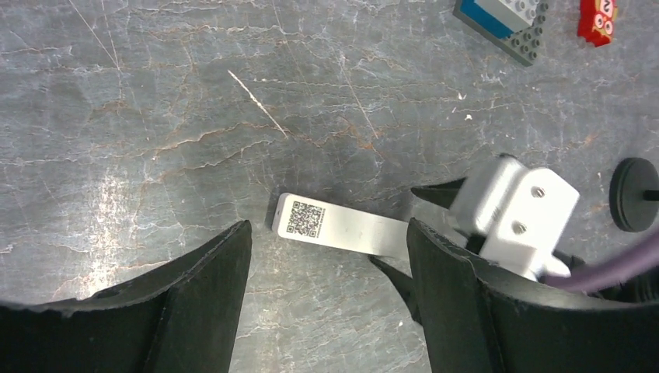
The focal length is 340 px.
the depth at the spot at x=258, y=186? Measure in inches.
10.8 in.
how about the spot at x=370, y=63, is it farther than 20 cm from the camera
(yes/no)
Yes.
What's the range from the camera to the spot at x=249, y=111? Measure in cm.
About 27.0 cm.
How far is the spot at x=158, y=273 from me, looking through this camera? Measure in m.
Close to 0.089 m.
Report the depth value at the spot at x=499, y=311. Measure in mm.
Close to 68 mm.
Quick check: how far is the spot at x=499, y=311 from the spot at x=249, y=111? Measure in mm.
Close to 242 mm.
